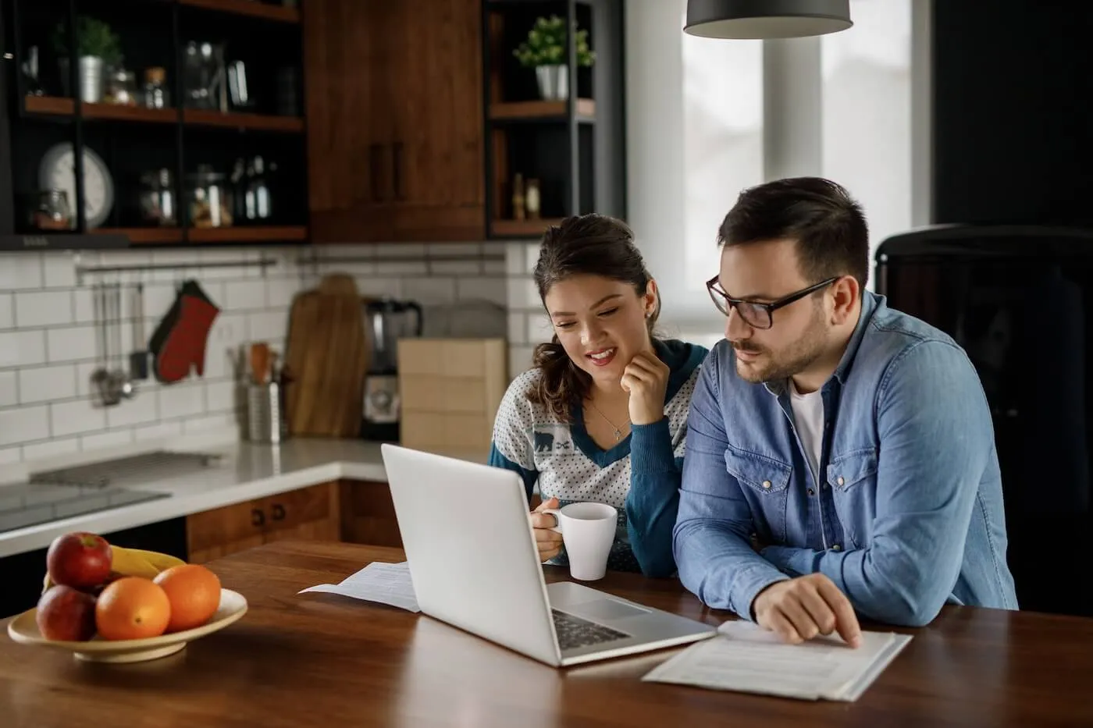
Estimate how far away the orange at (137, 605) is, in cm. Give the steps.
Edges: (95, 608), (171, 608)
Real size ≈ 9.5 cm
Size in pixels = 171 - 95 = 76 px
Focal length ≈ 1300 px
Depth = focal length * real size / size in pixels = 1300 * 9.5 / 76 = 162.5 cm
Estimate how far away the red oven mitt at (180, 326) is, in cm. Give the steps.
Edges: (194, 280), (166, 384)
Real size ≈ 34.4 cm
Size in pixels = sqrt((194 - 166)^2 + (384 - 280)^2) = 108 px
Depth = focal length * real size / size in pixels = 1300 * 34.4 / 108 = 414.1 cm
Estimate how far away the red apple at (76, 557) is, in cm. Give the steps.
Edges: (46, 560), (112, 560)
Real size ≈ 8.5 cm
Size in pixels = 112 - 46 = 66 px
Depth = focal length * real size / size in pixels = 1300 * 8.5 / 66 = 167.4 cm
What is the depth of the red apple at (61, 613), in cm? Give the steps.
Edges: (36, 613), (94, 613)
Real size ≈ 7.4 cm
Size in pixels = 94 - 36 = 58 px
Depth = focal length * real size / size in pixels = 1300 * 7.4 / 58 = 165.9 cm
